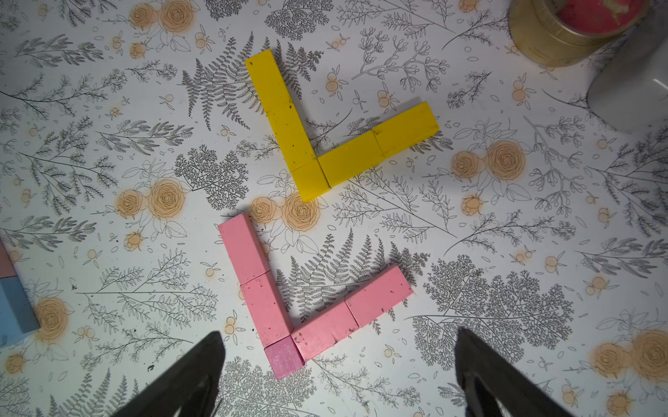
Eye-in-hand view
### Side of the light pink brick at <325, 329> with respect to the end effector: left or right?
Left.

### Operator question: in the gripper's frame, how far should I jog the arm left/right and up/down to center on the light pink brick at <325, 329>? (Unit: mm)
Left 13 millimeters, down 110 millimeters.

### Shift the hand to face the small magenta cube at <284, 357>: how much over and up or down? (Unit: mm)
Left 53 millimeters, down 132 millimeters.

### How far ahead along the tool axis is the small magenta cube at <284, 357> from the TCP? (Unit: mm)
Approximately 81 millimeters.

